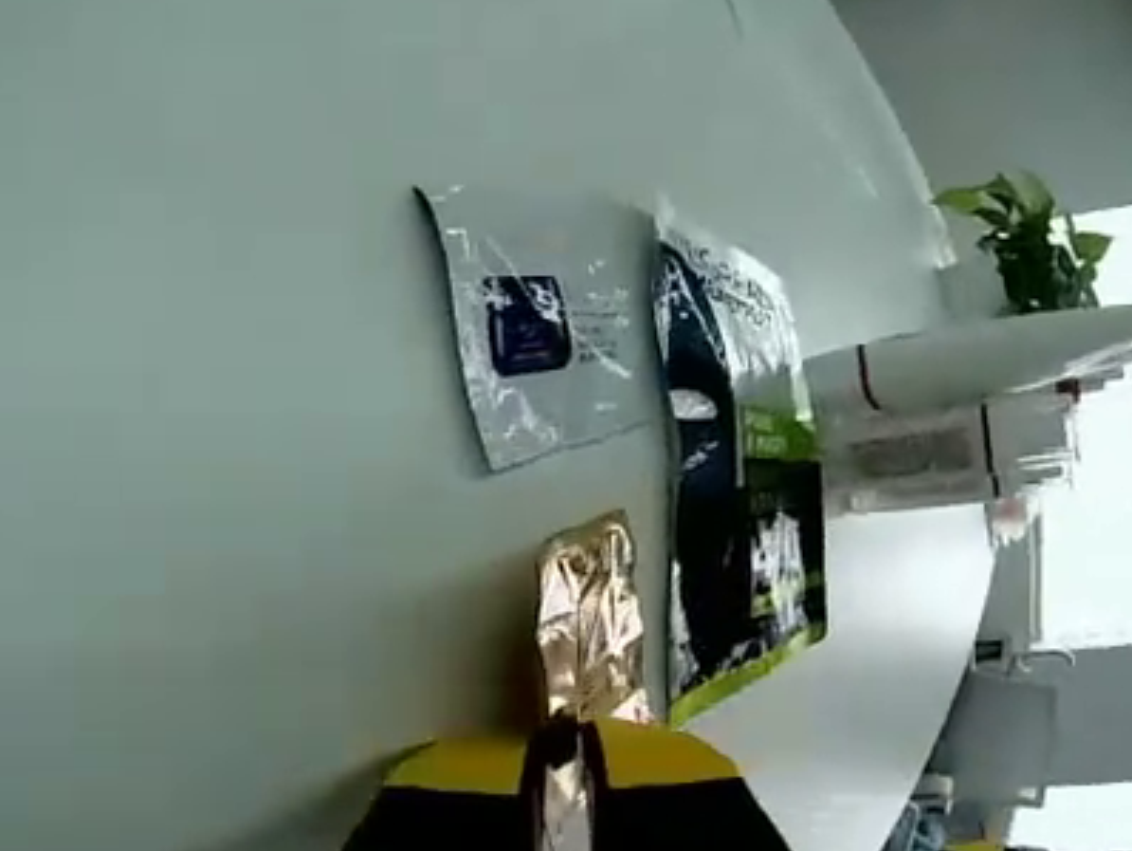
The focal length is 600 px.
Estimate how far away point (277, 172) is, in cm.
9.5
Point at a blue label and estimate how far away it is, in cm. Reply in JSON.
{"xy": [536, 323], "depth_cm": 13.9}
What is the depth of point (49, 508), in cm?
6.3
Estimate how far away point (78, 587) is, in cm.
6.5
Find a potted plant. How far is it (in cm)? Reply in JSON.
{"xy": [1028, 243], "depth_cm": 77.1}
